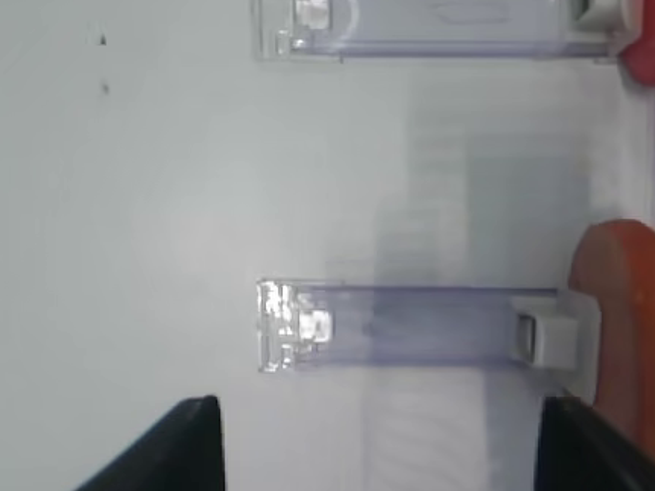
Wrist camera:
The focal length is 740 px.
Query: Between the spot at (341, 266) and the spot at (438, 288), what's the distance? (in centimetres) Answer in JSON.
Result: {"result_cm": 4.2}
Query: Is the spot at (341, 266) more than 20 cm from where the picture was taken? Answer in JSON.
Result: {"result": true}
Query: From where this photo was taken, how far away is the spot at (438, 288)? (in centimetres) Answer in JSON.
Result: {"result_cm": 31.2}
Query: How far would I have to move to get from the spot at (96, 251) to the spot at (8, 470) in a straight line? (in centimetres) Answer in JSON.
Result: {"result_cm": 10.1}
Query: Give the depth of the spot at (66, 212) relative to the camera. (in centimetres) Answer in JSON.
Result: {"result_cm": 31.9}
Query: How far off is the spot at (66, 212) from the spot at (356, 256)? (in centimetres) Answer in JSON.
Result: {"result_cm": 12.2}
